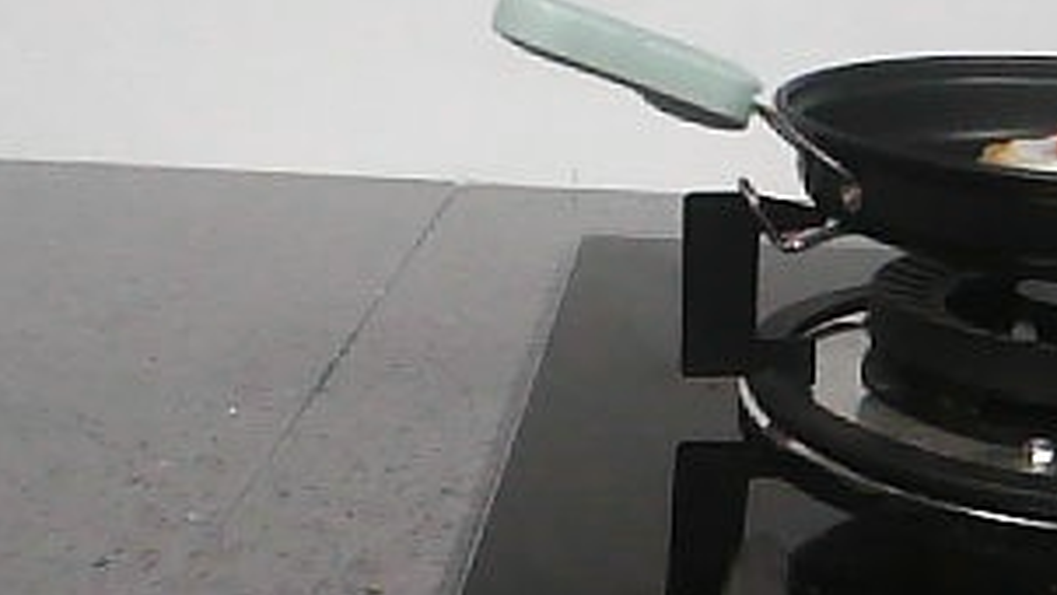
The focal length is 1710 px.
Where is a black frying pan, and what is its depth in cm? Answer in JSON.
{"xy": [943, 197], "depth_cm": 38.5}
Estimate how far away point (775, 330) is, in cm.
46.9
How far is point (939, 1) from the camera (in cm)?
71.1
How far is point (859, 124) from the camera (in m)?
0.492
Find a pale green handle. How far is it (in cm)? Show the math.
Pixel: (701, 89)
Edges: (499, 6), (755, 109)
Size in the image = sqrt((755 - 499)^2 + (109 - 6)^2) = 276 px
Real size ≈ 6.3 cm
Depth = focal length * real size / size in the image = 1710 * 6.3 / 276 = 39.0 cm
